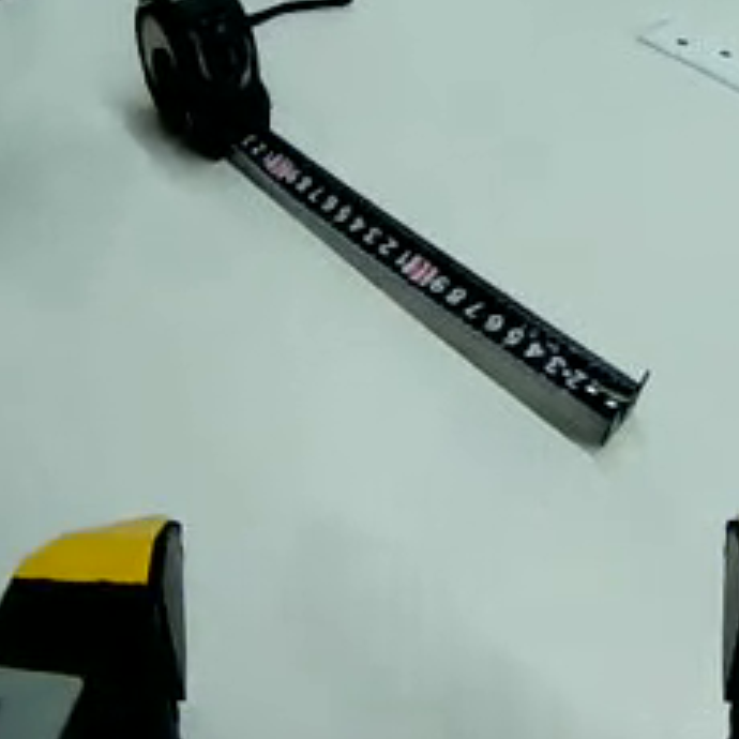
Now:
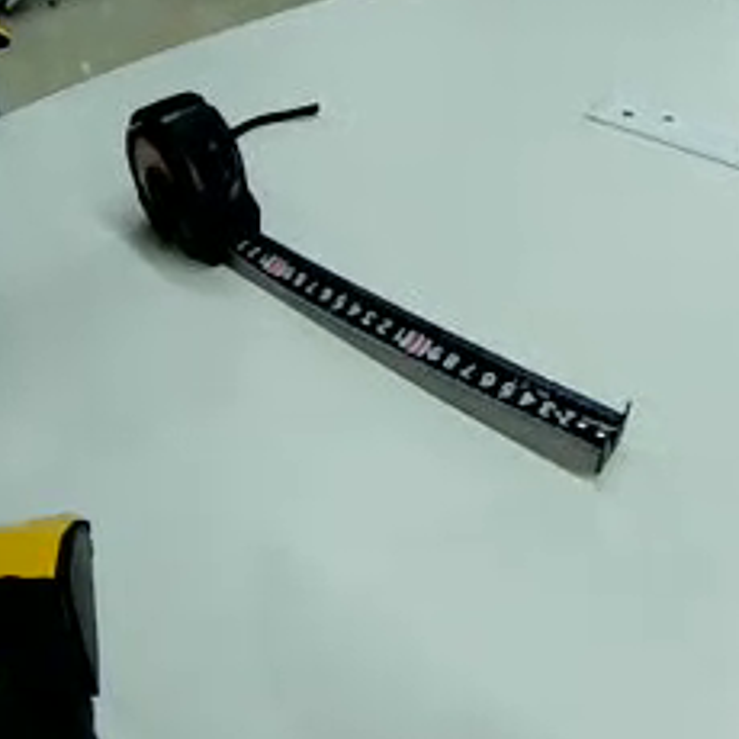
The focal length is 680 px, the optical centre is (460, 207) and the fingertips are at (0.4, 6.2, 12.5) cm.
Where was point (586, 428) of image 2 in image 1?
[595, 394]
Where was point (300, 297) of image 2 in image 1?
[301, 203]
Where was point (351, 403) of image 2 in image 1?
[351, 332]
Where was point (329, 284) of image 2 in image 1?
[334, 192]
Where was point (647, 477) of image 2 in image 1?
[654, 453]
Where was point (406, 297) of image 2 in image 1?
[418, 215]
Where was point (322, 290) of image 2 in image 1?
[326, 199]
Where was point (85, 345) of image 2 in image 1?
[69, 237]
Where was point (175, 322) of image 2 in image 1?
[170, 220]
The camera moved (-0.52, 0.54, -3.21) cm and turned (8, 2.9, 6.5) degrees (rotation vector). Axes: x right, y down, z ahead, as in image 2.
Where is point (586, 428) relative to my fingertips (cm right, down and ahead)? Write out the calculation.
Same point in image 1: (595, 394)
Lens distortion: too large to triangulate
Depth by eye ≈ 26.0 cm
Right of the camera ≈ 5.1 cm
Down from the camera ≈ 8.9 cm
Offset = (right, down, depth) - fingertips = (5.1, 8.9, 26.0) - (0.4, 6.2, 12.5) = (4.7, 2.7, 13.5) cm
If I closed now, would that point be between the fingertips? no
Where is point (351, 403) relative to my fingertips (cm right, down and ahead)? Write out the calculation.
Same point in image 1: (351, 332)
Lens distortion: too large to triangulate
Depth by eye ≈ 28.8 cm
Right of the camera ≈ -4.8 cm
Down from the camera ≈ 8.6 cm
Offset = (right, down, depth) - fingertips = (-4.8, 8.6, 28.8) - (0.4, 6.2, 12.5) = (-5.2, 2.4, 16.3) cm
If I closed now, would that point be between the fingertips? no
